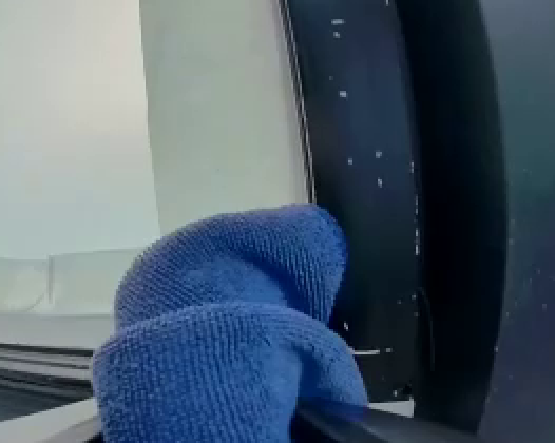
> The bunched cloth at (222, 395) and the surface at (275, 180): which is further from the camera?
surface at (275, 180)
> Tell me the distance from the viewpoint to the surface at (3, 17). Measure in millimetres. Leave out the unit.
182
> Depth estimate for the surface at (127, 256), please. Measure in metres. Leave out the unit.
0.202
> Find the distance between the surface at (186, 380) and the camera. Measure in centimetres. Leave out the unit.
6.0
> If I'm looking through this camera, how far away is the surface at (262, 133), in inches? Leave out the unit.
7.3
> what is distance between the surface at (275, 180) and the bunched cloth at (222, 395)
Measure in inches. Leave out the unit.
5.6
